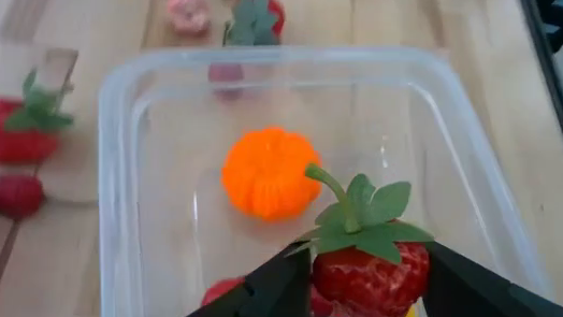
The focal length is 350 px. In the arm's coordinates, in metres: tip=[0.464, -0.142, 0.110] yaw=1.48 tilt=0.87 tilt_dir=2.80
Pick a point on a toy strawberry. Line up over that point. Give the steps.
Toy strawberry: at (371, 277)
Spot straight below the gripper: (366, 253)
Error right in the image ~ -0.006 m
Error up in the image ~ -0.013 m
Image right, in the arm's axes = (cos(yaw), sin(yaw)) = (cos(1.48), sin(1.48)) = (0.091, 0.996)
Image up, in the arm's axes = (-sin(yaw), cos(yaw)) = (-0.996, 0.091)
Move = error right * image right + error up * image up = -0.006 * (0.091, 0.996) + (-0.013) * (-0.996, 0.091) = (0.012, -0.007) m
Target = tip + move = (0.464, -0.142) + (0.012, -0.007) = (0.476, -0.149) m
Distance to move = sqrt(0.012**2 + (-0.007)**2) = 0.014 m
Lined up before the move (within 0.02 m)? 0.014 < 0.02, so yes
